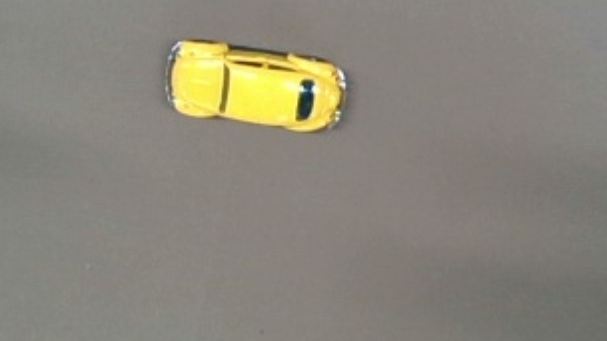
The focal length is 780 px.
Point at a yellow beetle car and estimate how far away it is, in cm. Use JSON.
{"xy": [294, 92], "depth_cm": 46.6}
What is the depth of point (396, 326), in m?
0.531
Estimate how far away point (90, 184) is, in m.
0.522
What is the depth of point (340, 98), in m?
0.489
